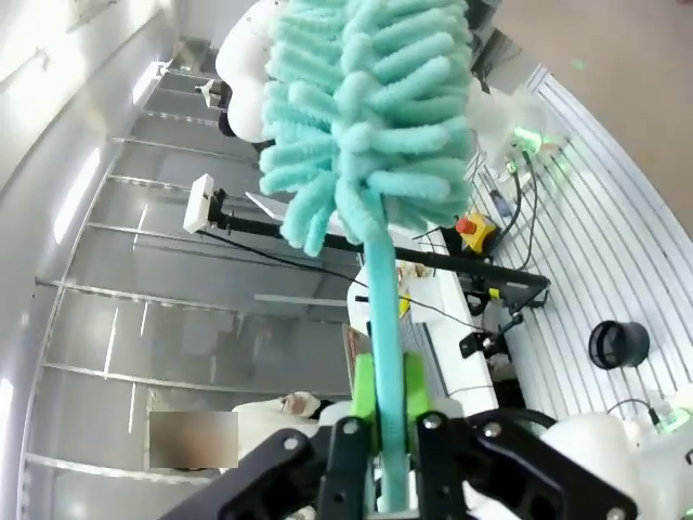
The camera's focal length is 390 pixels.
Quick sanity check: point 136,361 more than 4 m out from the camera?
No.
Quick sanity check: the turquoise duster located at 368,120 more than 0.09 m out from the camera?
Yes.
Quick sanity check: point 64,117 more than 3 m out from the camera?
No.
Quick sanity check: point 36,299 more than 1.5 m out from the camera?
Yes.
